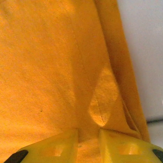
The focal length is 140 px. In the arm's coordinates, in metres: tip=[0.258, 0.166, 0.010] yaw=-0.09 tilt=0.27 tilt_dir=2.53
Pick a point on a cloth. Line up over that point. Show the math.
Cloth: at (27, 69)
Spot straight below the gripper: (89, 135)
Error right in the image ≈ -0.037 m
Error up in the image ≈ 0.046 m
Image right, in the arm's axes = (cos(yaw), sin(yaw)) = (cos(-0.09), sin(-0.09)) = (0.996, -0.090)
Image up, in the arm's axes = (-sin(yaw), cos(yaw)) = (0.090, 0.996)
Move = error right * image right + error up * image up = -0.037 * (0.996, -0.090) + 0.046 * (0.090, 0.996) = (-0.033, 0.049) m
Goal = tip + move = (0.258, 0.166) + (-0.033, 0.049) = (0.225, 0.215) m
Length of the move = sqrt((-0.033)^2 + 0.049^2) = 0.059 m
Already lined up (within 0.02 m)? 0.059 >= 0.02, so no
